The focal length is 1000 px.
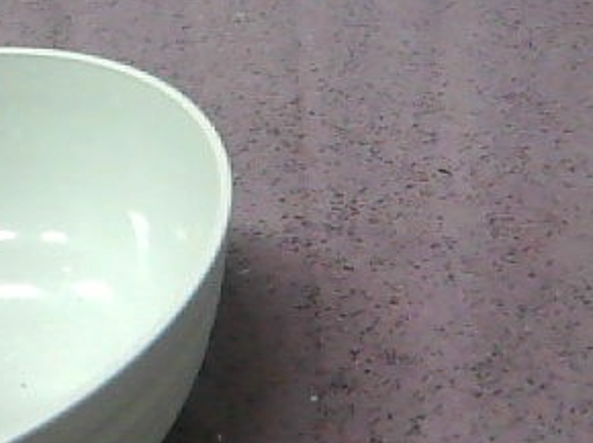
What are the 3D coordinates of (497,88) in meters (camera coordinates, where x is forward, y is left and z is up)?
(0.509, -0.102, 0.067)

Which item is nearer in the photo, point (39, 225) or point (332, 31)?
point (39, 225)

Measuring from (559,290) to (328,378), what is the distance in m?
0.097

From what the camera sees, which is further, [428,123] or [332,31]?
[332,31]

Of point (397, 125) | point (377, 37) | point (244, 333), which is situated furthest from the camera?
point (377, 37)

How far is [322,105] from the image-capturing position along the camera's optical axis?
505 millimetres

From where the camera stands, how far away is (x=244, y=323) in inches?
15.12

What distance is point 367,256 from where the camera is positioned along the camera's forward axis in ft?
1.350

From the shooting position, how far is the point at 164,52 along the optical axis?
56.0 centimetres

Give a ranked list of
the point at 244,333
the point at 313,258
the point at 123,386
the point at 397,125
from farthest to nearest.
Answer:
the point at 397,125
the point at 313,258
the point at 244,333
the point at 123,386

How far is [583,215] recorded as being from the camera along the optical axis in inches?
16.75

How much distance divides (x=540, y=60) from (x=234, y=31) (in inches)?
6.77

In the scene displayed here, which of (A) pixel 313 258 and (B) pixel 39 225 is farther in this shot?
(A) pixel 313 258

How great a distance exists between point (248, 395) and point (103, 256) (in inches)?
2.87

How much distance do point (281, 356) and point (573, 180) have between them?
160 mm

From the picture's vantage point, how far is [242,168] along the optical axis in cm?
46.5

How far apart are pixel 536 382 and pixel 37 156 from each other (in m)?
0.194

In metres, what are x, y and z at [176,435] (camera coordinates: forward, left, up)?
(0.343, 0.040, -0.071)

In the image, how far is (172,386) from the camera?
268 mm

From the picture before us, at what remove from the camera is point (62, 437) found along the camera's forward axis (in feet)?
0.752

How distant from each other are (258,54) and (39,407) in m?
0.267

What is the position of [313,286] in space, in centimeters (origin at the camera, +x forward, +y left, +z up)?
(39.9, -0.7, -2.5)

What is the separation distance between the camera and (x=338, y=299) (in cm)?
39.3
